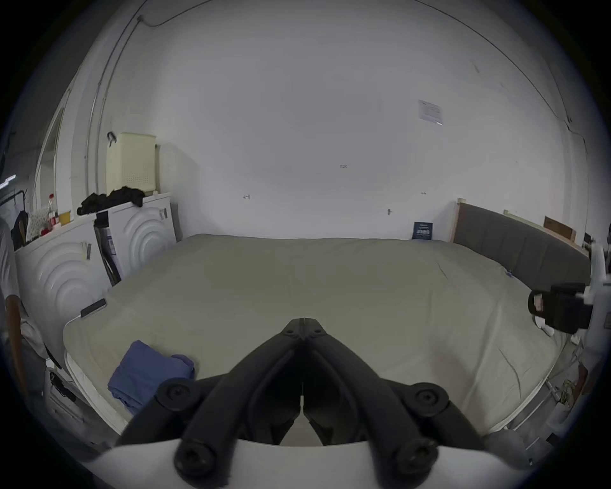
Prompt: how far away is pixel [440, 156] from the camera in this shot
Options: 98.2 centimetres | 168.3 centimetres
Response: 98.2 centimetres

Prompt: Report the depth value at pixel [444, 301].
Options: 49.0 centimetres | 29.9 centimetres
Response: 49.0 centimetres

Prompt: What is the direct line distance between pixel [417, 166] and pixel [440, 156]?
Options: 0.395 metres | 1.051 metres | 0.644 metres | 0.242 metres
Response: 0.242 metres

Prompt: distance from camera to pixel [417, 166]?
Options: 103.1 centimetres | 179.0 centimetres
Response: 103.1 centimetres

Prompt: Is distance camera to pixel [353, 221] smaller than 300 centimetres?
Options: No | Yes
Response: Yes

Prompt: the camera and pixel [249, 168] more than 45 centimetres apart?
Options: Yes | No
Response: Yes

